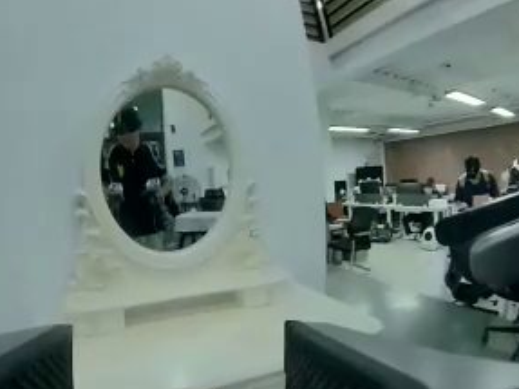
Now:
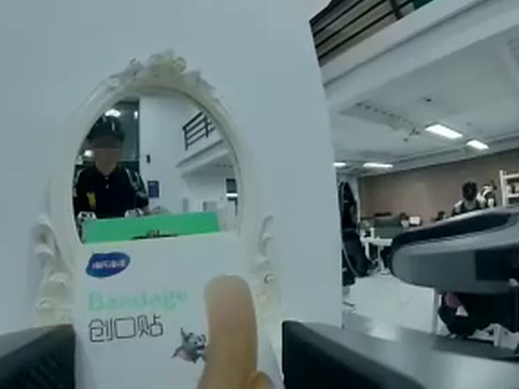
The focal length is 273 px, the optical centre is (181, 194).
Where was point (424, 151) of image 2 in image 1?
[448, 116]
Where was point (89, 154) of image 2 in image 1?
[115, 138]
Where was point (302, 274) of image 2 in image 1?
[287, 232]
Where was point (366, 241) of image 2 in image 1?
[388, 207]
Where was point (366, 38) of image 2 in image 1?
[380, 5]
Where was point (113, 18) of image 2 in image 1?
[121, 32]
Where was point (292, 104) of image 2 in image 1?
[279, 88]
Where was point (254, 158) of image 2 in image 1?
[242, 138]
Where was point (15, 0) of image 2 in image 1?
[41, 25]
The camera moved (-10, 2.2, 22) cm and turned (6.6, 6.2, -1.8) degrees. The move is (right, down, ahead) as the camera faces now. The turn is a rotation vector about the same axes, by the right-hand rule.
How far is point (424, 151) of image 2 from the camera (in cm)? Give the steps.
In image 1: (448, 116)
Lens distortion: too large to triangulate
Depth ~ 479.2 cm
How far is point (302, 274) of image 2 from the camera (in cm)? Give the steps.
In image 1: (287, 232)
Lens distortion: too large to triangulate
Depth ~ 85.0 cm
